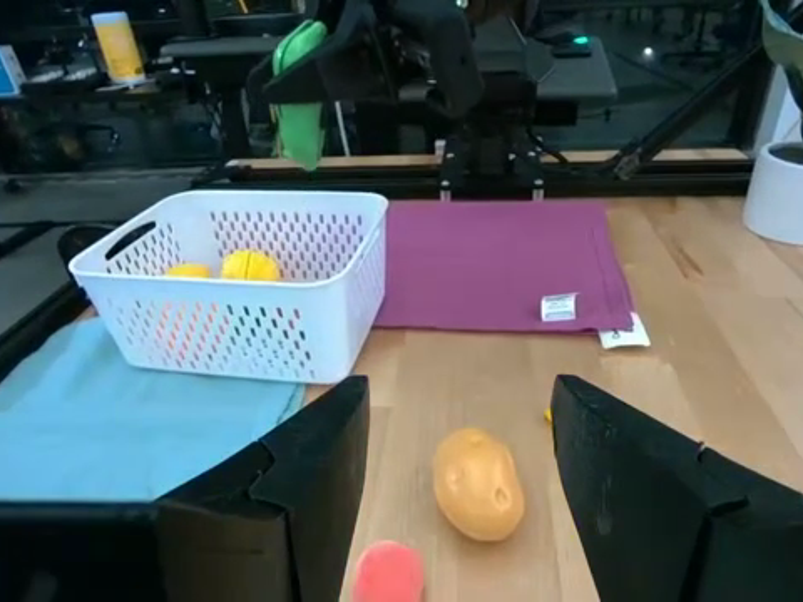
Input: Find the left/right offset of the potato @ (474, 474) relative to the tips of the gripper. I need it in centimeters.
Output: Right by 1.7 centimeters.
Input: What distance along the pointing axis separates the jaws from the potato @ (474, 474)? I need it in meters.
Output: 0.116 meters.
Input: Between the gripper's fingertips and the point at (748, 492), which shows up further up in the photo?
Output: The gripper's fingertips.
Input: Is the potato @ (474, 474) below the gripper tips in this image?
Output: Yes.
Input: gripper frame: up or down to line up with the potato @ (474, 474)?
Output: Down.
